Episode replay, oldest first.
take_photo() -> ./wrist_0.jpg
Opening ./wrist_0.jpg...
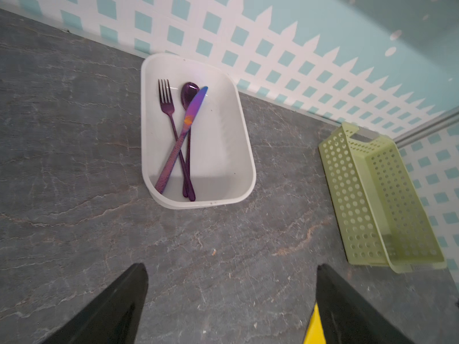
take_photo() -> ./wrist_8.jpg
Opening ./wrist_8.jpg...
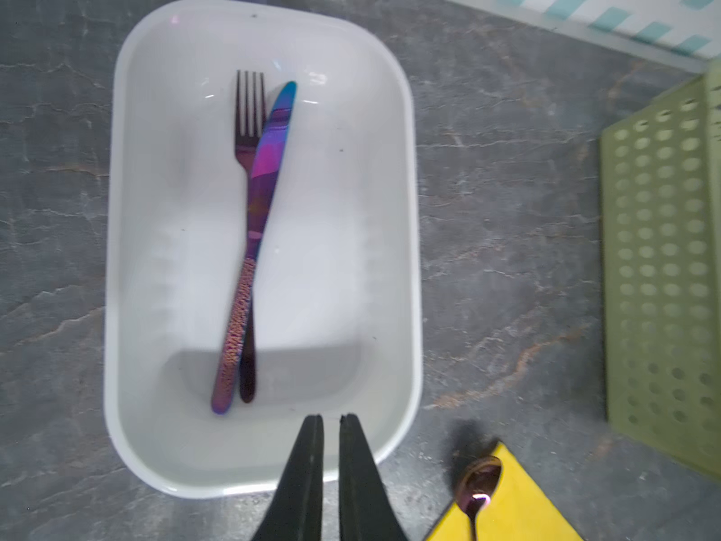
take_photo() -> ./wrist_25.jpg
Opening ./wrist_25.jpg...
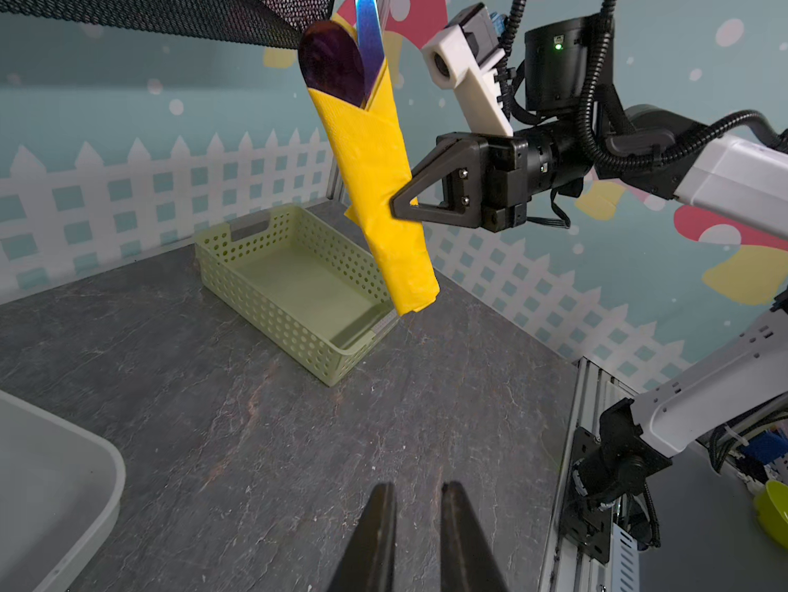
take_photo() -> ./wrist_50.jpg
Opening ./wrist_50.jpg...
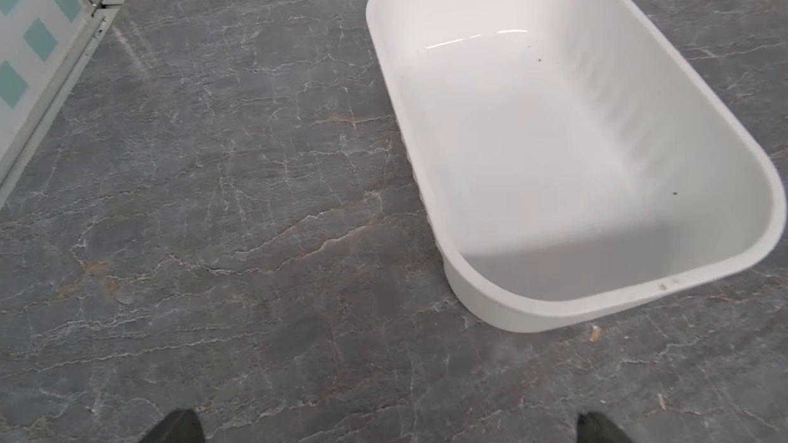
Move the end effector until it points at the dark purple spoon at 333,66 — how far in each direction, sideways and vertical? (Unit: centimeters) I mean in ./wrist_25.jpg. left 5.2 centimeters, up 11.4 centimeters
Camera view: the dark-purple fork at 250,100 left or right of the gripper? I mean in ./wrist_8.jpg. left
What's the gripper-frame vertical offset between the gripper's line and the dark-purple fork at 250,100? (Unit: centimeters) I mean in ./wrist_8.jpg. up 8.7 centimeters
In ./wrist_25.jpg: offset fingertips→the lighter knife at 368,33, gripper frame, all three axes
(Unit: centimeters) left 2.9 centimeters, up 13.2 centimeters, forward 21.4 centimeters
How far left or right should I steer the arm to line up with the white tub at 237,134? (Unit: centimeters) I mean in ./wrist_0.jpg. right 1.7 centimeters
